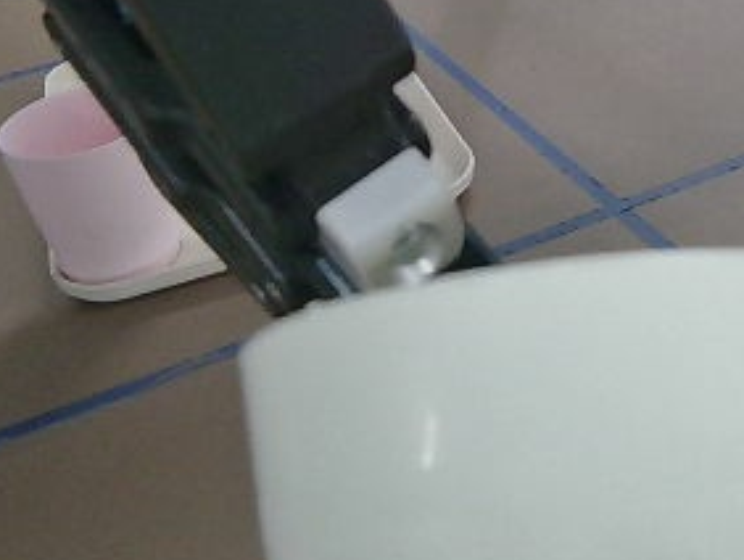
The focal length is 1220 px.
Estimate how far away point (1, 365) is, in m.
0.560
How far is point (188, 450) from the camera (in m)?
0.493
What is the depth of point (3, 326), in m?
0.588
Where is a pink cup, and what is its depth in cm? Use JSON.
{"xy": [98, 207], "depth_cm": 57.2}
